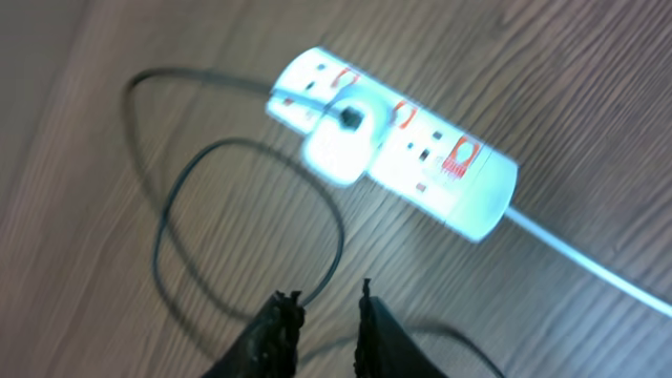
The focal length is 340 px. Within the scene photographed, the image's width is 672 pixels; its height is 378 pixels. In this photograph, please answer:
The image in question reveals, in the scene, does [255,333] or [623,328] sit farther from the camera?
[623,328]

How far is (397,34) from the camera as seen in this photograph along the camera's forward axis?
11.26 inches

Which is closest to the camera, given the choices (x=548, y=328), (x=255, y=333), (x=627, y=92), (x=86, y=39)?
(x=255, y=333)

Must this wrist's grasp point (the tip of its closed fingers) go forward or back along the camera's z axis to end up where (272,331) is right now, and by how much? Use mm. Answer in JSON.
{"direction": "back", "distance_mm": 24}

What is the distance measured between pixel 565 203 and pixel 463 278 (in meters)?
0.098

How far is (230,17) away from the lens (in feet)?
1.069

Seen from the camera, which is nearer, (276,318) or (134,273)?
(276,318)

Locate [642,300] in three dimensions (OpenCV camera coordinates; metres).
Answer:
(0.229, 0.084, 0.250)

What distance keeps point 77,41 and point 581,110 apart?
1.639 feet

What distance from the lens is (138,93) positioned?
1.178 ft

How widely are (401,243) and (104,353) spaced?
37.0 centimetres

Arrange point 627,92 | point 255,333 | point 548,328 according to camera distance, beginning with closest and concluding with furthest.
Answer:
point 255,333 → point 627,92 → point 548,328

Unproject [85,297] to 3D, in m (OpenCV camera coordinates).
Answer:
(-0.290, 0.129, 0.396)

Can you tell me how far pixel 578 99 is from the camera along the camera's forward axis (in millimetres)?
255

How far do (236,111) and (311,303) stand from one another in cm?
19.7

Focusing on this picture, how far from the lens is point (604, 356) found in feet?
0.853

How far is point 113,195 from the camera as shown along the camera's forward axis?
375mm

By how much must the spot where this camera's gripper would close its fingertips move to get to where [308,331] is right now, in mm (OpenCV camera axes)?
(-23, 102, 229)

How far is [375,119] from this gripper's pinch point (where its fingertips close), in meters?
0.171

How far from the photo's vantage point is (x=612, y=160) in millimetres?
250

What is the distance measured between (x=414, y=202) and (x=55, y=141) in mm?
413

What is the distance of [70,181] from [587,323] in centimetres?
53.0

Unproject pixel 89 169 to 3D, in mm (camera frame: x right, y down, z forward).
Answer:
(-276, -20, 383)

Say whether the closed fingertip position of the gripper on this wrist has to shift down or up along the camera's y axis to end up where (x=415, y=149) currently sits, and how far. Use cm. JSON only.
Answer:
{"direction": "up", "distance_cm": 6.4}

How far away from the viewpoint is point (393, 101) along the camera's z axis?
26.9 cm

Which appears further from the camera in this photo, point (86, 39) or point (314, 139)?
point (86, 39)

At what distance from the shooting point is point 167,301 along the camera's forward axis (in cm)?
36.4
